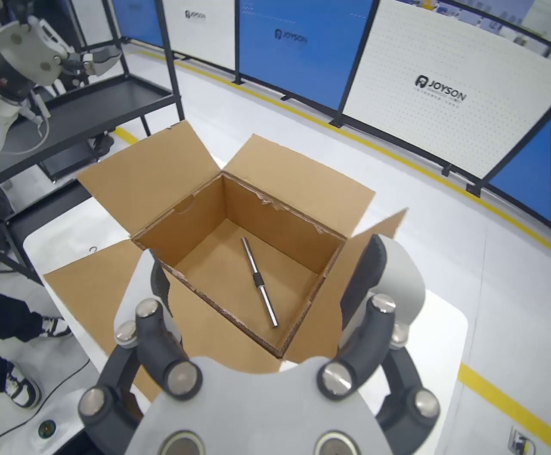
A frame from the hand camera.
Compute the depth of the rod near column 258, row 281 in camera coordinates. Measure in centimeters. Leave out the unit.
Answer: 45
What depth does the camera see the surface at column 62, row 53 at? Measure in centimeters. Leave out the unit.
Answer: 23
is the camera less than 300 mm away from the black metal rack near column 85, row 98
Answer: No.
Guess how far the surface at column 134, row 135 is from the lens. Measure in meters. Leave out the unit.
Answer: 1.76
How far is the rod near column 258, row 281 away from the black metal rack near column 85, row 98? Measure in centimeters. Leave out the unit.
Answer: 96
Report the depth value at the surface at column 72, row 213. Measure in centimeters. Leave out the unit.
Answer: 54
